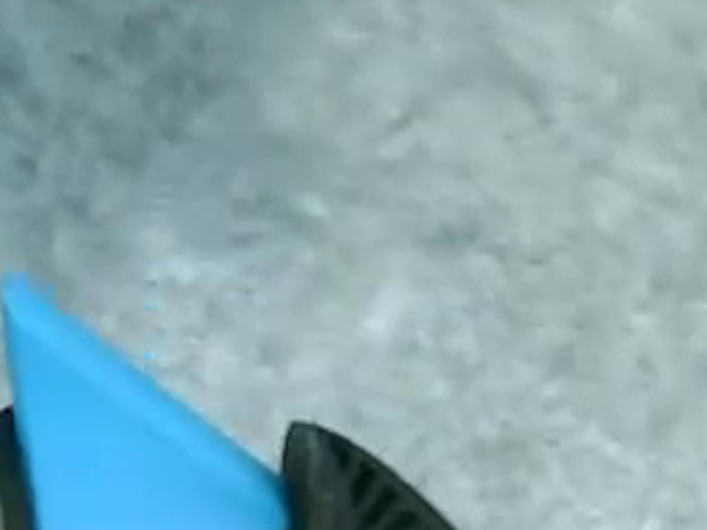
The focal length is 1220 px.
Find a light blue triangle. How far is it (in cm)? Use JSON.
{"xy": [123, 528], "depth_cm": 11.3}
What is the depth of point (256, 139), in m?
0.156
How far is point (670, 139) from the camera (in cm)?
16.3
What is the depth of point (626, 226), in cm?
16.4
